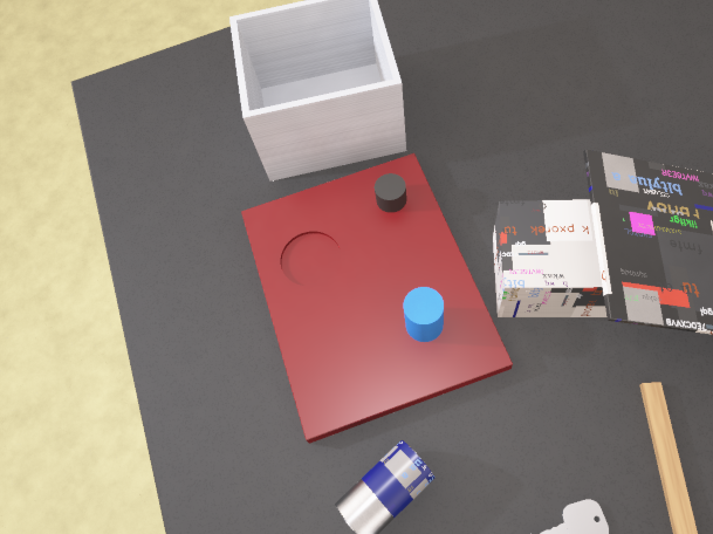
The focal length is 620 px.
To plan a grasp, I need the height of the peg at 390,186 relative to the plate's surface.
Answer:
20mm
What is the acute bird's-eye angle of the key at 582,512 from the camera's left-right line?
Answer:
14 degrees
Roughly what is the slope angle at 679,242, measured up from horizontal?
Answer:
19 degrees
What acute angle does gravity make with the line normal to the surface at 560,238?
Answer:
0 degrees
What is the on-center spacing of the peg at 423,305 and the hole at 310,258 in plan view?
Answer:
108mm
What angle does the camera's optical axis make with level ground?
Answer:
63 degrees
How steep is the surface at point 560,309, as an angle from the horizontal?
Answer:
90 degrees
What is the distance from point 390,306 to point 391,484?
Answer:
133mm
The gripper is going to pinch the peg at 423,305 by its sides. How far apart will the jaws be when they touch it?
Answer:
28mm
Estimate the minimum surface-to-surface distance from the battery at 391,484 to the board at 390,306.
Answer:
24mm
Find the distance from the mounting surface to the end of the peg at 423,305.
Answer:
37mm
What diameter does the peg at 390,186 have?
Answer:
26mm
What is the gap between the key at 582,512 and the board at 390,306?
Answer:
98mm
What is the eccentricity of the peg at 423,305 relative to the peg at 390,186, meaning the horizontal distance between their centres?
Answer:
114mm
